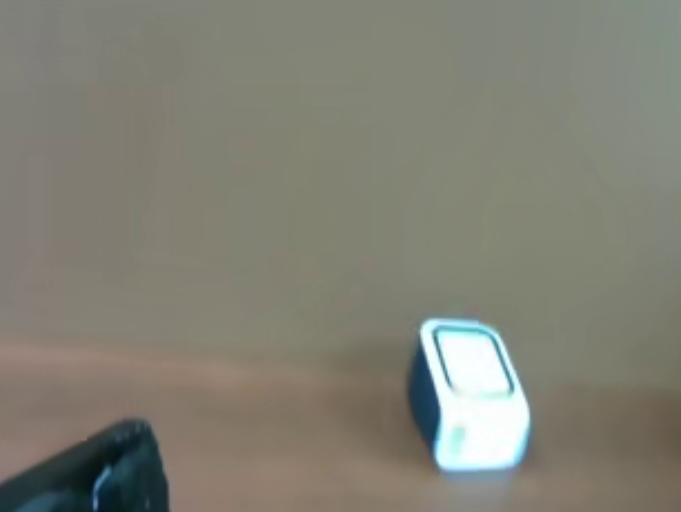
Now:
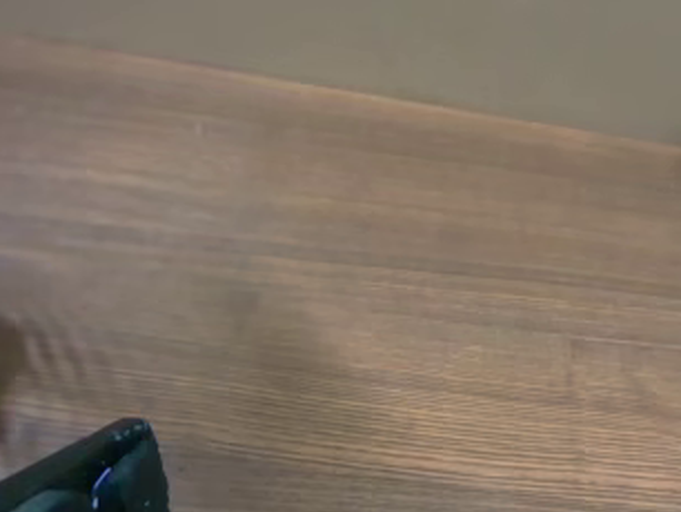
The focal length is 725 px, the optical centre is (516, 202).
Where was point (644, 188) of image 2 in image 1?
[284, 424]
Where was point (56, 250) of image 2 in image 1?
out of view
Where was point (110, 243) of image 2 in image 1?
out of view
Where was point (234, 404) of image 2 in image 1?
out of view
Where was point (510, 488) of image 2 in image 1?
out of view
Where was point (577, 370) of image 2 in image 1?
out of view
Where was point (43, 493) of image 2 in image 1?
on the gripper
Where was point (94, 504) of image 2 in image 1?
on the gripper
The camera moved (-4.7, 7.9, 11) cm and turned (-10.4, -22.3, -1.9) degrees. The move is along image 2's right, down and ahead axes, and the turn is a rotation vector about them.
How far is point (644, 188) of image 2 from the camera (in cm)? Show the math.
Match in image 1: (284, 424)
Lens distortion: small
Corrected for the turn = (284, 424) rotated by (10.4, 22.3, 1.9) degrees = (573, 276)
Shift in y = 276 - 188 = 88 px
Pixels from centre = 276 - 202 = 74 px
Depth = (focal length · move down - pixels from centre · move ahead) / shift = (725 · 7.9 - 74 · 11) / 88 = (5727.5 - 814) / 88 = 4913.5 / 88 = 55.8 cm
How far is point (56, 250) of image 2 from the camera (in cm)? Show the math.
Match in image 1: out of view, so can't triangulate
Depth ≈ 37.2 cm
